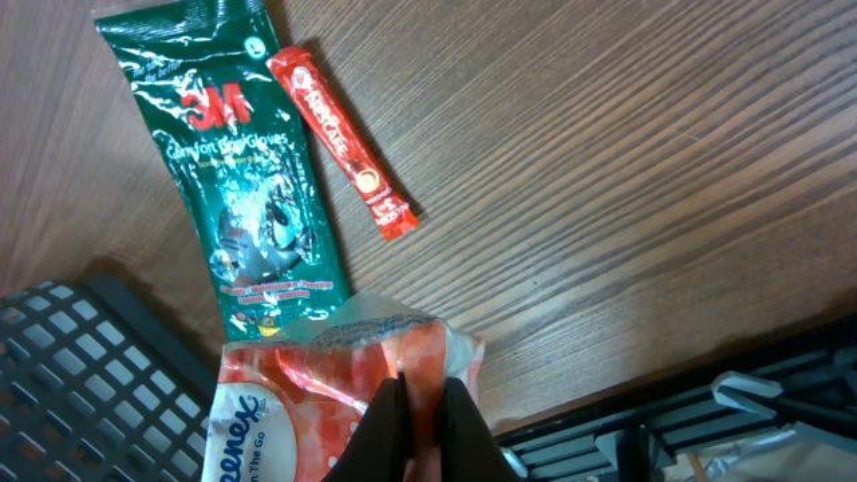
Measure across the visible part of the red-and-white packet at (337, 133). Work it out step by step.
Physical span ≈ 15.5 cm
Edge pixels: (282, 50), (404, 233)
Apparent span = √((404 - 282)² + (233 - 50)²) = 220 px
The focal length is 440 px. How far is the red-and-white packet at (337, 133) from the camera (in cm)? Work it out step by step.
Distance = focal length · physical span / apparent span = 440 · 15.5 / 220 = 31.0 cm
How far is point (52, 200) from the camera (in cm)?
45.1
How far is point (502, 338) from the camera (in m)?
0.364
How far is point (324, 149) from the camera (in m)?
0.332
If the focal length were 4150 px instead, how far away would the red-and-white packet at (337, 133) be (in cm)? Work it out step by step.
Distance = focal length · physical span / apparent span = 4150 · 15.5 / 220 = 292.4 cm
